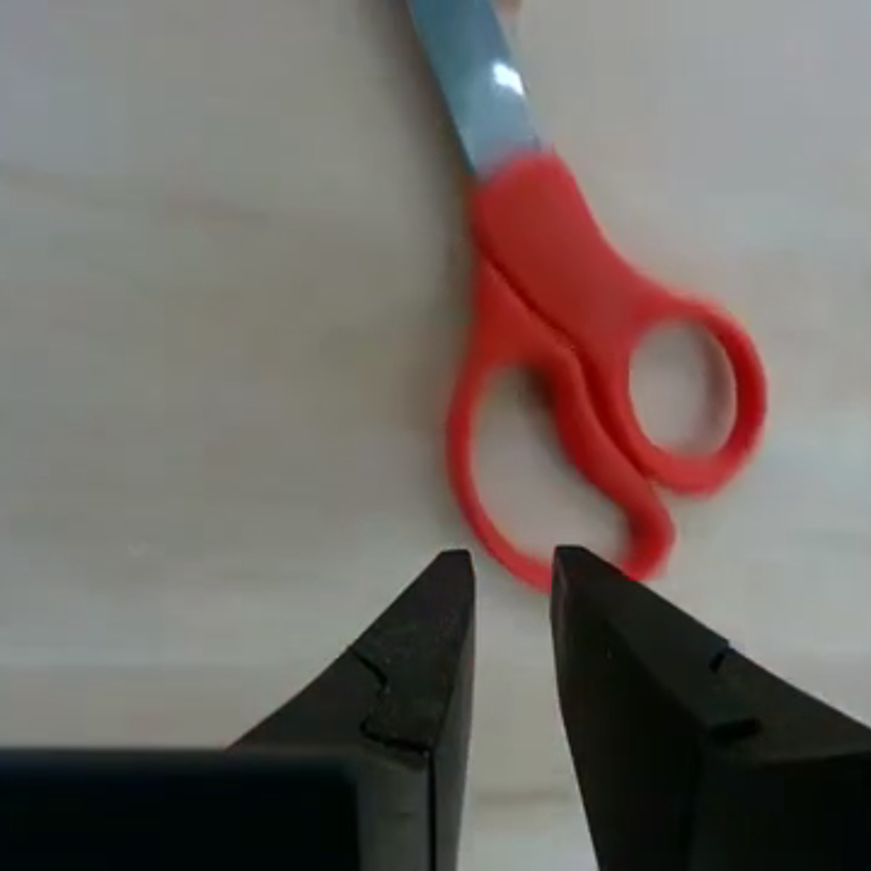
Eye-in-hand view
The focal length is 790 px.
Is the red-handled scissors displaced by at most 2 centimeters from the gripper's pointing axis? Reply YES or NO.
NO
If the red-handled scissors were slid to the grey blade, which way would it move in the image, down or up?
Up
